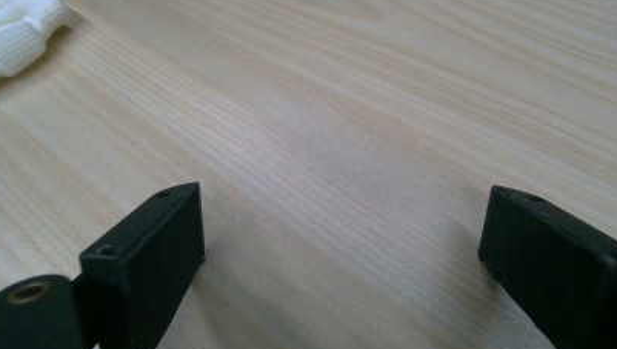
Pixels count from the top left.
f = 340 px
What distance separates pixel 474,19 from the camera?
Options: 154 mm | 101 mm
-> 154 mm
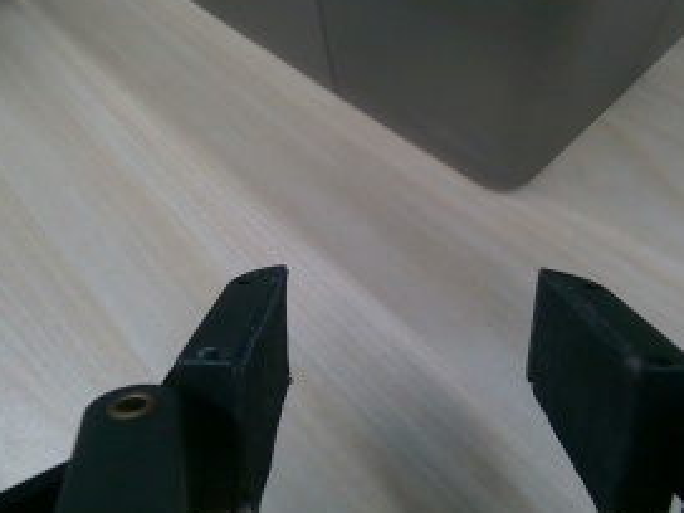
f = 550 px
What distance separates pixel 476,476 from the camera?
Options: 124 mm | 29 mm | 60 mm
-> 124 mm
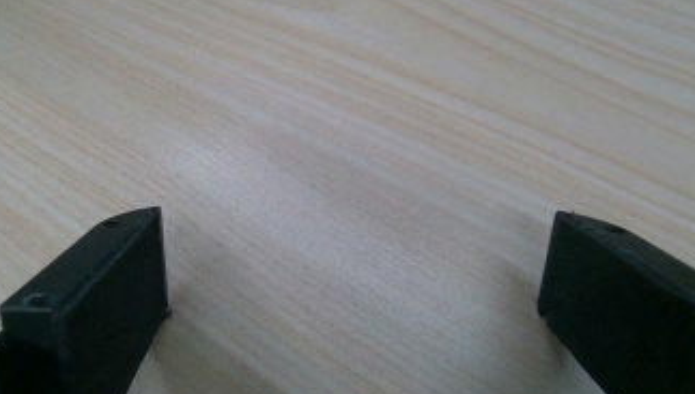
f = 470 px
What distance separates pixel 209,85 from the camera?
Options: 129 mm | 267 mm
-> 129 mm
